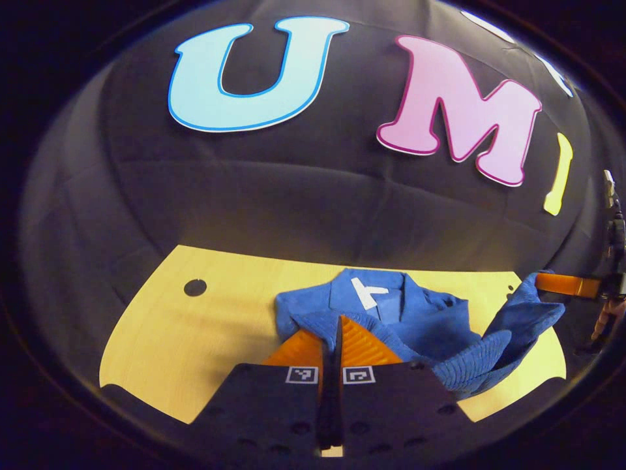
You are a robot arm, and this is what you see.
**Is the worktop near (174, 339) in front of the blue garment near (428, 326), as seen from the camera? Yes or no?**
yes

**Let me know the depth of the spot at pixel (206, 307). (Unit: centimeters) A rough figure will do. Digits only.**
35

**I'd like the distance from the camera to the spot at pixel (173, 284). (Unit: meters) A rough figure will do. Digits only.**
0.39

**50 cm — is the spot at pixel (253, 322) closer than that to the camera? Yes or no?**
yes

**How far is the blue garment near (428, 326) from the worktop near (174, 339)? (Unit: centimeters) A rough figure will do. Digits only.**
48

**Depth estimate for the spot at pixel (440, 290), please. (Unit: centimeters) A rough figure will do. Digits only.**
43

